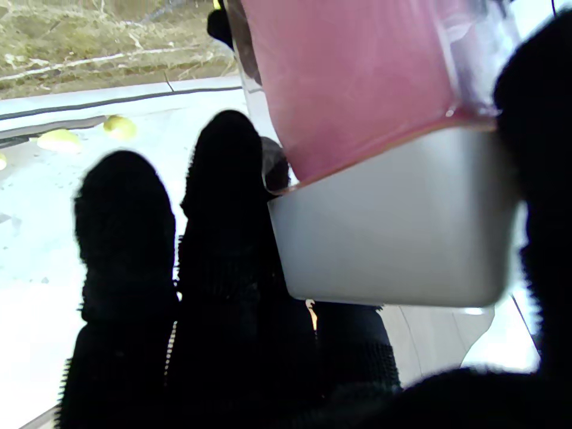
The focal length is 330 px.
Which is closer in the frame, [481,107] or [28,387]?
[481,107]

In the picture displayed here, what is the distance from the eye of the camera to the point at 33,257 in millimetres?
345

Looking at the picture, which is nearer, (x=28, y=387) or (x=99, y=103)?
(x=28, y=387)

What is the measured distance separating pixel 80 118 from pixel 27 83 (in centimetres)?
7.1

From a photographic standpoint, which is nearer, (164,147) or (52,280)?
(52,280)

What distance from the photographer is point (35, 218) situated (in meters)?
0.36

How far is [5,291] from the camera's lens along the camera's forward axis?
322mm

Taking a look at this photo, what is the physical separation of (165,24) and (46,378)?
41.0cm

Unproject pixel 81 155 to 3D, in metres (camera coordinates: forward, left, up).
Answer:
(0.426, 0.269, 0.078)

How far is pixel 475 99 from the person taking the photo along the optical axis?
63 mm

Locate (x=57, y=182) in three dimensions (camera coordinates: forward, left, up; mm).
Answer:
(396, 279, 39)

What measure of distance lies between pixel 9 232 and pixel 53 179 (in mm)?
80

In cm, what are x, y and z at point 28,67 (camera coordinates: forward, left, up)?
(36.7, 29.3, 16.8)

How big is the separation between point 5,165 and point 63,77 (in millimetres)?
131

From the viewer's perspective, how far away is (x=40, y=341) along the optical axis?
318 mm

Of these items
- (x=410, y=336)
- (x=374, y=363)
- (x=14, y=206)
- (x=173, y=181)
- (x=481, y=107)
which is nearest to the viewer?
(x=481, y=107)

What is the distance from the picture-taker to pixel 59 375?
0.31 m

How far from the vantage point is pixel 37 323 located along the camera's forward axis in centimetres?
32.2

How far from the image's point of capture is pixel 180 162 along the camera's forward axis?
1.599 feet

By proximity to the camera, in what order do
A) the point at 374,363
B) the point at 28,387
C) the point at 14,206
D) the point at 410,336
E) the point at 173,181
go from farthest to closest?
the point at 410,336, the point at 173,181, the point at 14,206, the point at 28,387, the point at 374,363

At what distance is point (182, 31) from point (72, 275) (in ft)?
1.09

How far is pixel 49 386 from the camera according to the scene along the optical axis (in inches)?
12.13

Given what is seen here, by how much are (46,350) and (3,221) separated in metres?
0.15
